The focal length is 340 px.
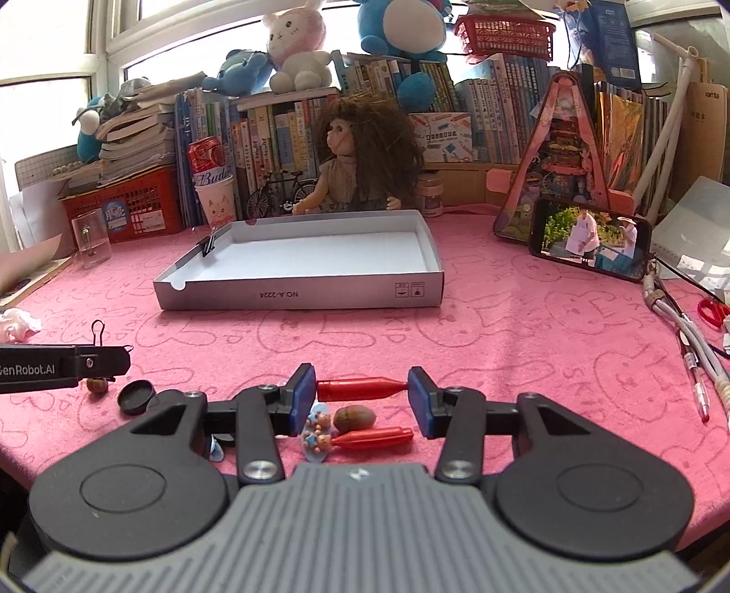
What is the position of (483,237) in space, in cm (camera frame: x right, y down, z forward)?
(18.4, -7.9, 48.2)

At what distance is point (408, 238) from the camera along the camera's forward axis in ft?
1.582

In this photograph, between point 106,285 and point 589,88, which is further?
point 589,88

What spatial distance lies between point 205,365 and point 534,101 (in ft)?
2.350

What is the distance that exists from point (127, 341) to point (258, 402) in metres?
0.287

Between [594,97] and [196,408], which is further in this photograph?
[594,97]

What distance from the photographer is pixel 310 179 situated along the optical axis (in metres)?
0.649

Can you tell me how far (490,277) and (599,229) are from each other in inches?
6.67

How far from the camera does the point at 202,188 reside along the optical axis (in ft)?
1.855

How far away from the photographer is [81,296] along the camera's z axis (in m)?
0.393

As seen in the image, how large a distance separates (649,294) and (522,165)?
0.775 ft

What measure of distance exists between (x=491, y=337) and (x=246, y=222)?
41.5cm

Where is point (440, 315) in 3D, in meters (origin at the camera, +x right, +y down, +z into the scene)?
(0.072, 0.023, 0.301)

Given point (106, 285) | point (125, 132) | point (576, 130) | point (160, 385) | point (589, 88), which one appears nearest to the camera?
point (160, 385)

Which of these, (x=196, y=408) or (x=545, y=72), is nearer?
(x=196, y=408)

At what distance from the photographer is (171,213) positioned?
0.638 metres

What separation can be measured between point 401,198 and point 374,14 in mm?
400

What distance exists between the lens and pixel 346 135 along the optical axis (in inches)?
19.81

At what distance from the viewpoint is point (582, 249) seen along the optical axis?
14.37 inches

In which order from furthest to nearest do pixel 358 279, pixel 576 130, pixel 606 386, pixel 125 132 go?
1. pixel 125 132
2. pixel 576 130
3. pixel 358 279
4. pixel 606 386

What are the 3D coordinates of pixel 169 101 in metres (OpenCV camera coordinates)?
(-0.408, -0.403, 0.560)

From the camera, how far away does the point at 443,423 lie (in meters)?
0.092

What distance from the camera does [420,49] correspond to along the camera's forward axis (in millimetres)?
569
